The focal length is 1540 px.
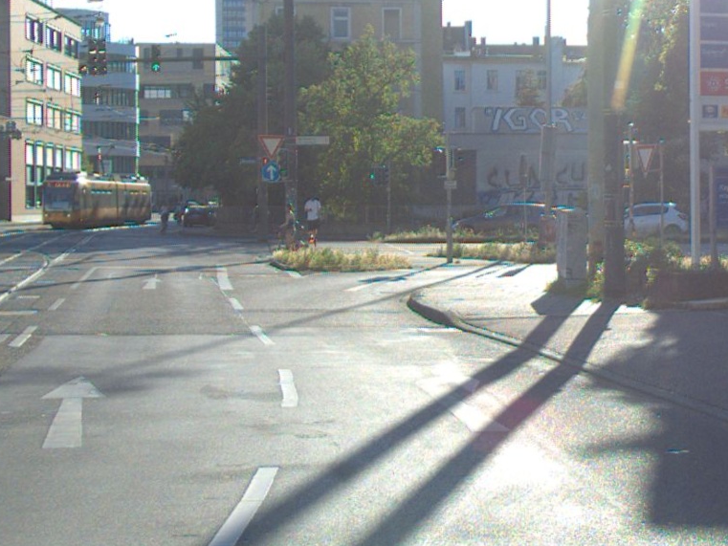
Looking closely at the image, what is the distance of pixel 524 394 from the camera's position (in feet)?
45.0

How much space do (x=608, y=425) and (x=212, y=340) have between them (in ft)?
29.8

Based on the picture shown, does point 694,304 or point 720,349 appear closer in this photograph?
point 720,349

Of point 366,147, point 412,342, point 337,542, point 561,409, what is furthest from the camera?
point 366,147

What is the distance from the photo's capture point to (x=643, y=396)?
45.6ft

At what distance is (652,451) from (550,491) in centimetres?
153

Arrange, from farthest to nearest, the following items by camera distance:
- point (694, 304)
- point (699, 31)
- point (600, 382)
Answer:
point (699, 31)
point (694, 304)
point (600, 382)

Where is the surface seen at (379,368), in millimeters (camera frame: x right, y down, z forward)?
(166, 941, 16101)

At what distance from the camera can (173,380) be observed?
15.4 meters

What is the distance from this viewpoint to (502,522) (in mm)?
7942

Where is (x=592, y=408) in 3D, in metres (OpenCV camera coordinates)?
(1.86, 1.07, 12.56)

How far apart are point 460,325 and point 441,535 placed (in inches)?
582

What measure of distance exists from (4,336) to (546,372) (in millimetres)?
8261

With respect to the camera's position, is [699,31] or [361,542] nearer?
[361,542]

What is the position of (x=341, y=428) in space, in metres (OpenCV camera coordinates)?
(-0.16, 1.08, 11.43)

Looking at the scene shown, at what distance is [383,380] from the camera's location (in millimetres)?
14921

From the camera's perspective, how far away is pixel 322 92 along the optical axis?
7554 cm

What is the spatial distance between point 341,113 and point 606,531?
69615 mm

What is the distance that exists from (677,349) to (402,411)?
17.2ft

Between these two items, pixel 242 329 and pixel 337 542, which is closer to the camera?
pixel 337 542

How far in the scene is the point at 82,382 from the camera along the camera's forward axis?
1511 centimetres

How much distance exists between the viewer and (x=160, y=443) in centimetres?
1086

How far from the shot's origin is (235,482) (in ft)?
30.6
